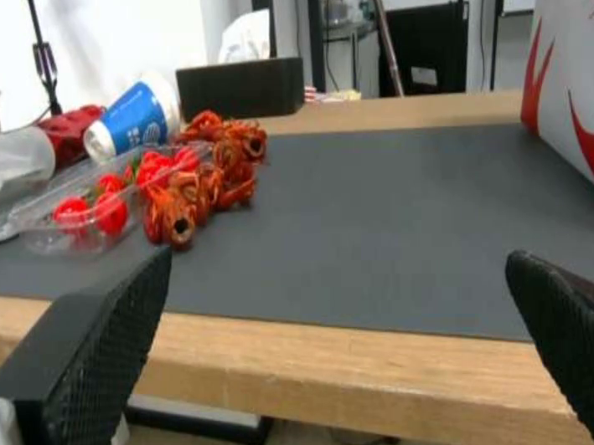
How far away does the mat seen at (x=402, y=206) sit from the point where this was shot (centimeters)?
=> 35.0
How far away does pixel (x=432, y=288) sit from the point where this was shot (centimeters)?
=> 24.1
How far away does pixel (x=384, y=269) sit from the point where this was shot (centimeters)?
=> 26.7
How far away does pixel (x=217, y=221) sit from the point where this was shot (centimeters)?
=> 37.2
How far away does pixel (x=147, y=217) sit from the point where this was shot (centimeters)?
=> 36.5
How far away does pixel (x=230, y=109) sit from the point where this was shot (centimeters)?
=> 78.4
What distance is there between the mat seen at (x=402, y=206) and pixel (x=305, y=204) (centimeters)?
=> 8.9
